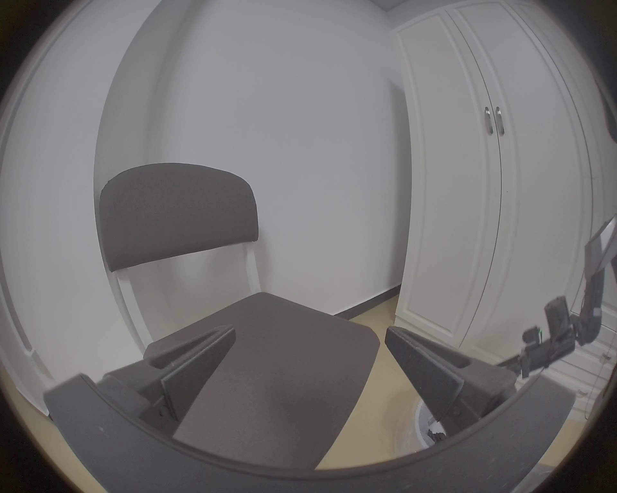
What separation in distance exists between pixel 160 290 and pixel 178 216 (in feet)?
1.233

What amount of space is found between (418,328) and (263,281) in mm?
830

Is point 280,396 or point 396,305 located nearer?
point 280,396

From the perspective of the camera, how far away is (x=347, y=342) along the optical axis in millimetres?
289

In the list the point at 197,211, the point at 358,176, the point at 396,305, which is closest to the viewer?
the point at 197,211

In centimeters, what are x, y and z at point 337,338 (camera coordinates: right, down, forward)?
(5.8, 18.1, 30.2)

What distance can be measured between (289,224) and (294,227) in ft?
0.088

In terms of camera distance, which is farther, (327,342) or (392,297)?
(392,297)

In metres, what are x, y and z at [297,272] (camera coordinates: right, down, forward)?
(-0.046, 0.110, 0.730)

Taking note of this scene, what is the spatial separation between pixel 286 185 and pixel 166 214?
44.2 cm

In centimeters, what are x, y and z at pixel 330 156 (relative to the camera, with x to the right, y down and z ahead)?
(10.1, -40.8, 68.1)

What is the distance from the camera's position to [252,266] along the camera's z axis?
499mm

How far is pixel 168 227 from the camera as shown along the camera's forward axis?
27.5 cm

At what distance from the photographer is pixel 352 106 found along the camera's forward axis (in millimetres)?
668

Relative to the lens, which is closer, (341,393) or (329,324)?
(341,393)

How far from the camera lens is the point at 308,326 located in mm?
341

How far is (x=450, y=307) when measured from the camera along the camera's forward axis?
579 mm

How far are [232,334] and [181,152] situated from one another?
2.019 ft

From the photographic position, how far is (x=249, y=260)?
0.489 metres

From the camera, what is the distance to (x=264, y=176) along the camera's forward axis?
573 millimetres

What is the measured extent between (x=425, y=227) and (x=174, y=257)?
101.9 centimetres

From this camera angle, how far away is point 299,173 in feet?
2.082

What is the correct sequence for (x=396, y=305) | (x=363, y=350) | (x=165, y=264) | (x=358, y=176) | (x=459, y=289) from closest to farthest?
1. (x=363, y=350)
2. (x=165, y=264)
3. (x=459, y=289)
4. (x=358, y=176)
5. (x=396, y=305)
